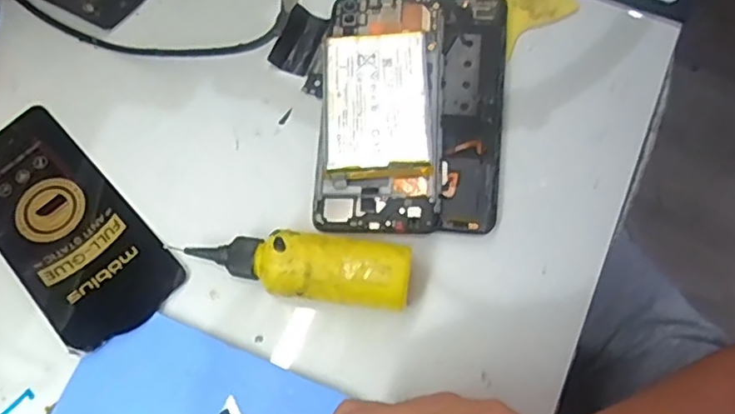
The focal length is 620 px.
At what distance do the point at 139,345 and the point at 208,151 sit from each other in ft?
0.394

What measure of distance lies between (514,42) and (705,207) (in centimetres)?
96.4

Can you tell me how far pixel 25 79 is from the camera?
1.335 feet

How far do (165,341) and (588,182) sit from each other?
25.6 centimetres

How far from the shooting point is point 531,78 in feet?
1.260

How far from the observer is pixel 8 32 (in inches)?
16.55

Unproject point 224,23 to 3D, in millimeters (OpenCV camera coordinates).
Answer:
(-92, -118, 401)

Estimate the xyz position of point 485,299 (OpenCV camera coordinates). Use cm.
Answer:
(6.6, 5.2, 34.9)

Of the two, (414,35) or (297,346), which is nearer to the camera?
(297,346)

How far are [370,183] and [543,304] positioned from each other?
0.389ft

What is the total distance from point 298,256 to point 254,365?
65 mm

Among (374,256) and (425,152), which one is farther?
(425,152)

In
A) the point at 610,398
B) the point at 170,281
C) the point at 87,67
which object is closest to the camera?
the point at 170,281

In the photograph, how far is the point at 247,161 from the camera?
383 mm

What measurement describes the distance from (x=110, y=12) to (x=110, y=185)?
0.383 feet

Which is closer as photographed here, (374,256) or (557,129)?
(374,256)

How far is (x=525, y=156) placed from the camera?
370 millimetres

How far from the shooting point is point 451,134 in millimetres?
383

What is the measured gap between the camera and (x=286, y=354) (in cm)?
34.4

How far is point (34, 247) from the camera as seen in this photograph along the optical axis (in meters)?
0.367

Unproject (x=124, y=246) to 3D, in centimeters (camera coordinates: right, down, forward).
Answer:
(-14.1, 2.2, 36.6)

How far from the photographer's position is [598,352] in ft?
1.703

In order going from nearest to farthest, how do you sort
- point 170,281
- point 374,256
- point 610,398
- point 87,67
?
1. point 374,256
2. point 170,281
3. point 87,67
4. point 610,398
